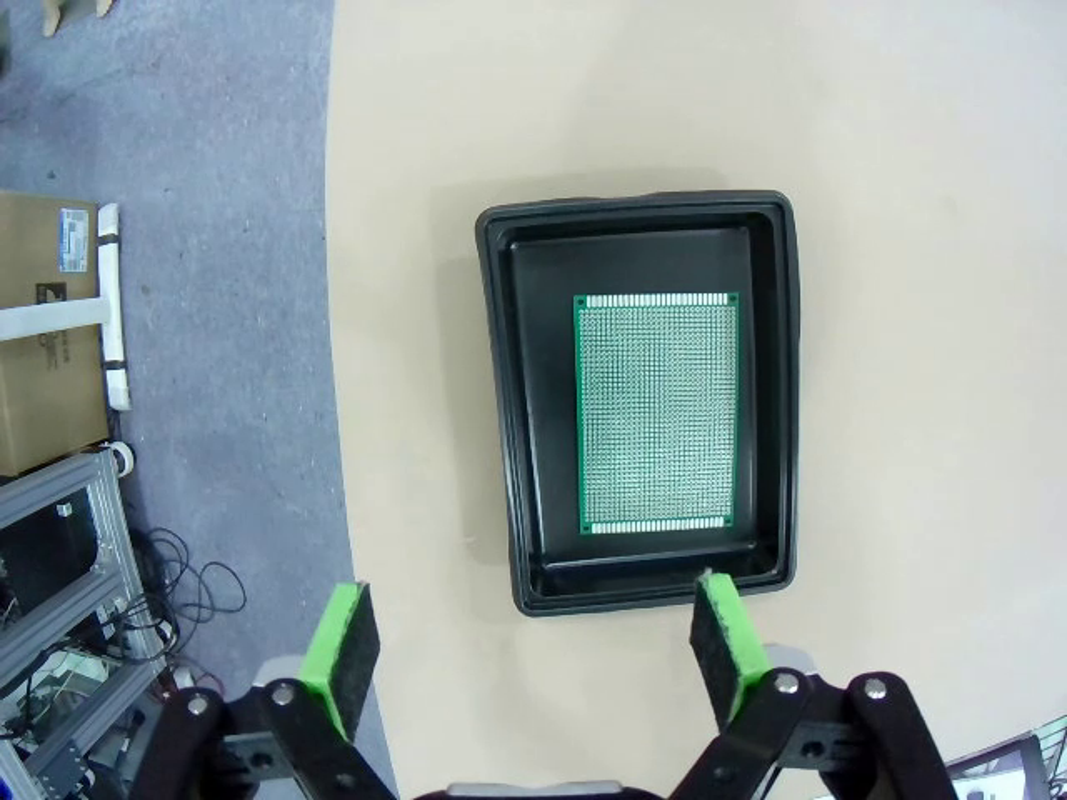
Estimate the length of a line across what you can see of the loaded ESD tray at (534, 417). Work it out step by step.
True span: about 13.4 cm
Opposite edges: (498, 413), (797, 383)
Apparent span = sqrt((797 - 498)^2 + (413 - 383)^2) = 301 px
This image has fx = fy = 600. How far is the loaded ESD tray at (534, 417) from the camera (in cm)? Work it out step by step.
Distance = focal length * true span / apparent span = 600 * 13.4 / 301 = 26.7 cm
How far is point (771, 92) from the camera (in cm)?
25.1
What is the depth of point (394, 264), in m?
0.276
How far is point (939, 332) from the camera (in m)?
0.272
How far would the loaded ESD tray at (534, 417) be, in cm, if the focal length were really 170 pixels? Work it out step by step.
Distance = focal length * true span / apparent span = 170 * 13.4 / 301 = 7.6 cm
